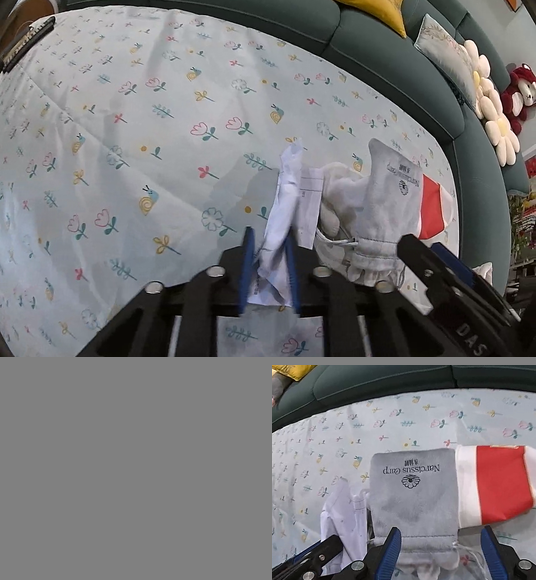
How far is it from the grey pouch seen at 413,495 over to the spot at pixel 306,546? They're about 7.5in apart.
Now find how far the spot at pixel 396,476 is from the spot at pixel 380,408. Roughly 7.6in.
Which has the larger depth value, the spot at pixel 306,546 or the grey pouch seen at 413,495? My answer is the spot at pixel 306,546.
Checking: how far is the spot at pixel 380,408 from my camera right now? Around 11.8in.
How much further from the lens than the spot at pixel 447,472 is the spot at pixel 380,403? Roughly 6.8in farther from the camera.
